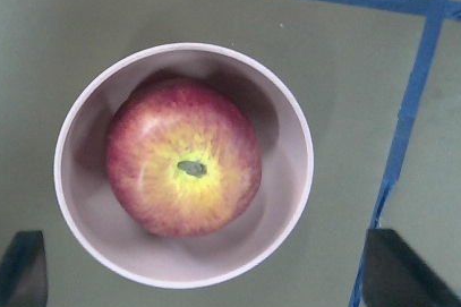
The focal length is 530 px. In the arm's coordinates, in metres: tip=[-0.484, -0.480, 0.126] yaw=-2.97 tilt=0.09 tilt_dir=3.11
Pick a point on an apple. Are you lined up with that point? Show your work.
Apple: at (184, 154)
Where the gripper would land: (180, 171)
Error right in the image: about 0.001 m
Error up in the image: about 0.008 m
Image right, in the arm's axes = (cos(yaw), sin(yaw)) = (cos(-2.97), sin(-2.97)) = (-0.985, -0.171)
Image up, in the arm's axes = (-sin(yaw), cos(yaw)) = (0.171, -0.985)
Move = error right * image right + error up * image up = 0.001 * (-0.985, -0.171) + 0.008 * (0.171, -0.985) = (0.000, -0.008) m
New position = tip + move = (-0.484, -0.480) + (0.000, -0.008) = (-0.484, -0.488) m
Distance to move = sqrt(0.000^2 + (-0.008)^2) = 0.008 m
Lined up (within 0.02 m)? 0.008 < 0.02, so yes
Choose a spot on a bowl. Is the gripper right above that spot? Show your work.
Bowl: at (167, 262)
Where the gripper would land: (180, 171)
Error right in the image: about -0.005 m
Error up in the image: about -0.056 m
Image right, in the arm's axes = (cos(yaw), sin(yaw)) = (cos(-2.97), sin(-2.97)) = (-0.985, -0.171)
Image up, in the arm's axes = (-sin(yaw), cos(yaw)) = (0.171, -0.985)
Move = error right * image right + error up * image up = -0.005 * (-0.985, -0.171) + (-0.056) * (0.171, -0.985) = (-0.005, 0.056) m
New position = tip + move = (-0.484, -0.480) + (-0.005, 0.056) = (-0.489, -0.424) m
Distance to move = sqrt((-0.005)^2 + 0.056^2) = 0.056 m
Lined up (within 0.02 m)? 0.056 >= 0.02, so no
